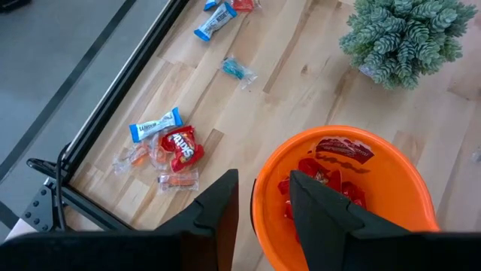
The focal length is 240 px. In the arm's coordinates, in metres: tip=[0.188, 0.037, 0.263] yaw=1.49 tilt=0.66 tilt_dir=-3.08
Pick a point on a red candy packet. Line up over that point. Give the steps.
Red candy packet: at (177, 142)
Going straight down, the gripper lands at: (268, 199)
Error right in the picture ~ -0.141 m
Error up in the picture ~ 0.092 m
Picture right, in the arm's axes = (cos(yaw), sin(yaw)) = (cos(1.49), sin(1.49)) = (0.081, 0.997)
Picture up, in the arm's axes = (-sin(yaw), cos(yaw)) = (-0.997, 0.081)
Move = error right * picture right + error up * picture up = -0.141 * (0.081, 0.997) + 0.092 * (-0.997, 0.081) = (-0.103, -0.133) m
Target = tip + move = (0.188, 0.037) + (-0.103, -0.133) = (0.085, -0.096) m
Length of the move = sqrt((-0.103)**2 + (-0.133)**2) = 0.168 m
Lined up before the move (within 0.02 m)? 0.168 >= 0.02, so no
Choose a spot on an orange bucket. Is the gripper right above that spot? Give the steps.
Orange bucket: at (348, 149)
Going straight down, the gripper lands at: (268, 199)
Error right in the picture ~ 0.092 m
Error up in the picture ~ 0.055 m
Picture right, in the arm's axes = (cos(yaw), sin(yaw)) = (cos(1.49), sin(1.49)) = (0.081, 0.997)
Picture up, in the arm's axes = (-sin(yaw), cos(yaw)) = (-0.997, 0.081)
Move = error right * picture right + error up * picture up = 0.092 * (0.081, 0.997) + 0.055 * (-0.997, 0.081) = (-0.047, 0.096) m
Target = tip + move = (0.188, 0.037) + (-0.047, 0.096) = (0.141, 0.133) m
Length of the move = sqrt((-0.047)**2 + 0.096**2) = 0.107 m
Lined up (within 0.02 m)? 0.107 >= 0.02, so no
